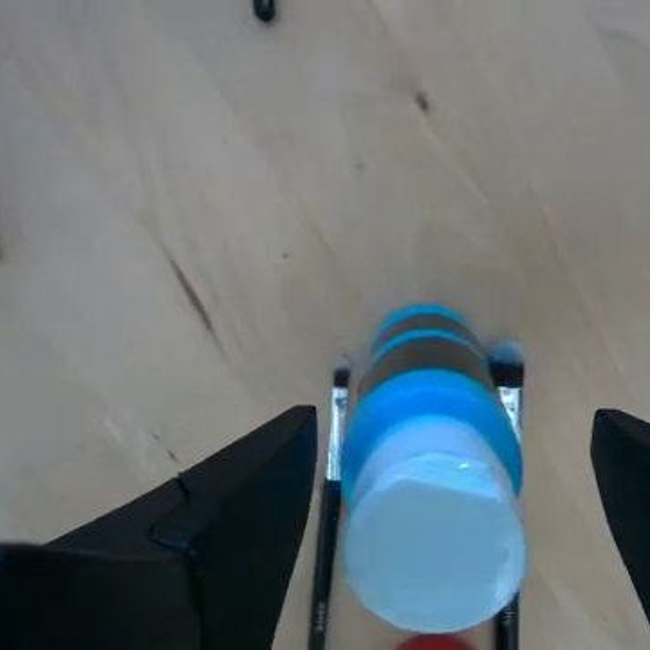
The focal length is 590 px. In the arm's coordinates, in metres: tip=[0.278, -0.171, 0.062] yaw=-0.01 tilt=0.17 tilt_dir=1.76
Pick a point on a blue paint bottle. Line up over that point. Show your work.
Blue paint bottle: at (430, 459)
Going straight down, the gripper lands at: (453, 432)
Offset right in the picture ≈ -0.005 m
Offset up in the picture ≈ 0.005 m, after correcting for the viewing angle (in raw pixels, the point is below the landing spot)
Picture right, in the arm's axes = (cos(yaw), sin(yaw)) = (cos(-0.01), sin(-0.01)) = (1.000, -0.010)
Picture up, in the arm's axes = (-sin(yaw), cos(yaw)) = (0.010, 1.000)
Move = offset right · picture right + offset up · picture up = -0.005 · (1.000, -0.010) + 0.005 · (0.010, 1.000) = (-0.005, 0.005) m
Goal = tip + move = (0.278, -0.171) + (-0.005, 0.005) = (0.273, -0.166) m
Length of the move = √((-0.005)² + 0.005²) = 0.007 m
Lined up before moving (within 0.02 m)? 0.007 < 0.02, so yes
